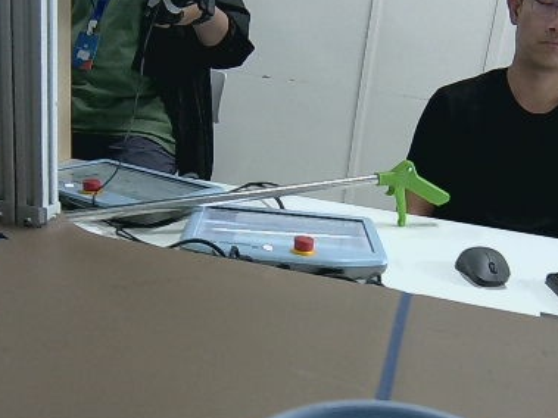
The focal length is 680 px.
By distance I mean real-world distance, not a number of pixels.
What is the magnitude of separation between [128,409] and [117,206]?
0.664m

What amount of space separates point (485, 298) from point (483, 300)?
0.014 meters

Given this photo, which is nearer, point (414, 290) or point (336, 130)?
point (414, 290)

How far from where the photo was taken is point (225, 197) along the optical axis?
1.104 meters

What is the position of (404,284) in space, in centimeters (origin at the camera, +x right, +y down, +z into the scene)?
(18.0, 10.9, 96.7)

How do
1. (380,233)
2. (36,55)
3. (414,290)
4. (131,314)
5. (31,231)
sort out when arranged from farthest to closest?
1. (380,233)
2. (414,290)
3. (31,231)
4. (36,55)
5. (131,314)

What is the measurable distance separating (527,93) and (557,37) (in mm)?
134

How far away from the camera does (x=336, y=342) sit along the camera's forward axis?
54.2cm

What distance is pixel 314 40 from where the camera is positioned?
8.295 feet

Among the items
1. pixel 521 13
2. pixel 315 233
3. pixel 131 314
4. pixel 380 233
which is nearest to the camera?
pixel 131 314

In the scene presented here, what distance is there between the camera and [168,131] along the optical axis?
1.690m

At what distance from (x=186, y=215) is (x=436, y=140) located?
66.4 centimetres

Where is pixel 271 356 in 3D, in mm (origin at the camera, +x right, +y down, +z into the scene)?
(-6, 111, 506)

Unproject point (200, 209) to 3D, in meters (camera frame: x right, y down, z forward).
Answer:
(-0.124, 0.002, 1.095)

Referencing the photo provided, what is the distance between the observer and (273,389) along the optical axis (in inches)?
18.14

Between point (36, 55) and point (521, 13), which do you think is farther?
point (521, 13)

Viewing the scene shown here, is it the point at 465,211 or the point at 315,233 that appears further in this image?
the point at 465,211

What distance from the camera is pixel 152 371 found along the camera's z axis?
467 millimetres

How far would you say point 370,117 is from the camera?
254.4 cm

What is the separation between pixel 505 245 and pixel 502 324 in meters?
0.633

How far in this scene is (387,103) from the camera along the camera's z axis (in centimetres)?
252.0

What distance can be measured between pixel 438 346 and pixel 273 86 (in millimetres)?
2130

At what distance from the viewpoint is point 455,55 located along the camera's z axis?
2.435 metres
